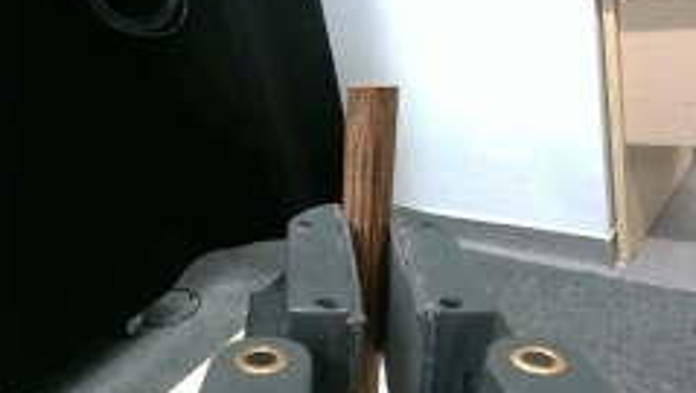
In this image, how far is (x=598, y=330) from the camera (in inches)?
55.43

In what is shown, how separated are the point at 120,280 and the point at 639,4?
1394mm

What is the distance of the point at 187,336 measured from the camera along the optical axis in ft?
5.636

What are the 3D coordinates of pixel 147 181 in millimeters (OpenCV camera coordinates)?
(-545, -39, 1685)

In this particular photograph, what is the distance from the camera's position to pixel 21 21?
53.53 inches

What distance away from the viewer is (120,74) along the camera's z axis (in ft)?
5.155

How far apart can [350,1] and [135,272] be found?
3.126 feet

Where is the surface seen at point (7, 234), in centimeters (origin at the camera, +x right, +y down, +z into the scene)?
(-78.6, 8.7, 140.7)

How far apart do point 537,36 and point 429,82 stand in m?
0.334

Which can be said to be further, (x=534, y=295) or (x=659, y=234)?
(x=659, y=234)

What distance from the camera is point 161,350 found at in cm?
167.9

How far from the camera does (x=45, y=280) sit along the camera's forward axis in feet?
4.929

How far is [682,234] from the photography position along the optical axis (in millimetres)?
1649

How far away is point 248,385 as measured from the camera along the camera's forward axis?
64 mm

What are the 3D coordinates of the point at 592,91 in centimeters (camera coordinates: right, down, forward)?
(54.5, -23.4, 145.9)

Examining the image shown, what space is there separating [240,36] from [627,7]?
2.821ft

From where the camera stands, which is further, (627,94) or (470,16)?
(470,16)

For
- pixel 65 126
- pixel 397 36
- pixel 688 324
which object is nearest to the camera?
pixel 688 324

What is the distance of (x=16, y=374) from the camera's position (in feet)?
4.837

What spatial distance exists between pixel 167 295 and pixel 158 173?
0.435 metres

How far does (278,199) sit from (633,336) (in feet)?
3.123

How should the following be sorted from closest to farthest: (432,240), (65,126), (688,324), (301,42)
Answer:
(432,240)
(688,324)
(65,126)
(301,42)

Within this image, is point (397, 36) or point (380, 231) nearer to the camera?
point (380, 231)
